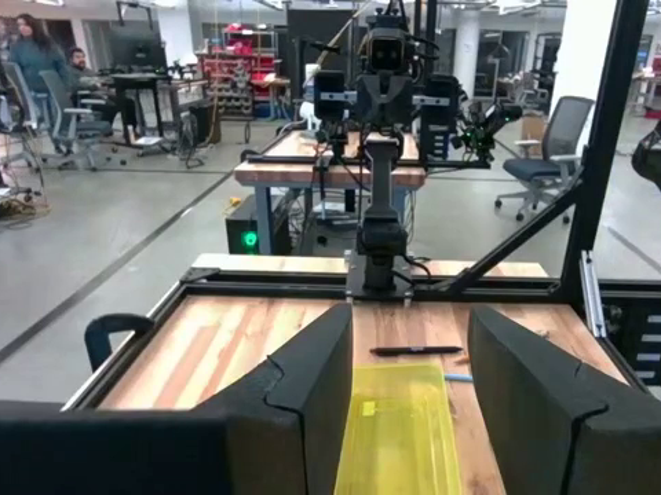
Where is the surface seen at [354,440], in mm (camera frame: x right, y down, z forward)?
(29, 229, 525)

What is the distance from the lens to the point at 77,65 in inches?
181.53

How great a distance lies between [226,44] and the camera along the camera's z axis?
4771 millimetres

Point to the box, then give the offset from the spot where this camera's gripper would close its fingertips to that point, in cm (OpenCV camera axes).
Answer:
[401, 440], offset (6.3, 21.0, 41.3)

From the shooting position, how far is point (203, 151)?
5277 millimetres

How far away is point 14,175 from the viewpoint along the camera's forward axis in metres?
4.06

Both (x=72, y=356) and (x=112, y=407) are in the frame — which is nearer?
(x=112, y=407)

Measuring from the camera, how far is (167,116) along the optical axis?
5104 mm

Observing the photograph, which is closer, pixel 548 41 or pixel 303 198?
pixel 303 198

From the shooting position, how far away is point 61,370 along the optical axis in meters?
1.92

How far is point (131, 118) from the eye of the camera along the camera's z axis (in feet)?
16.18

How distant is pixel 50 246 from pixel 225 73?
261.6 centimetres

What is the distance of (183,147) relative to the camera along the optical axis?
483.3 centimetres

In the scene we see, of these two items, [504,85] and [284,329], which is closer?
[284,329]

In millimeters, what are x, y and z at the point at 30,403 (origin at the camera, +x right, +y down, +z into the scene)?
(-1102, 580, 1754)

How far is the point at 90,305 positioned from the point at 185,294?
1.80 metres

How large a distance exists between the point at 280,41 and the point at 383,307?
446.6cm

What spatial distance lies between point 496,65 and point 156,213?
3.36 metres
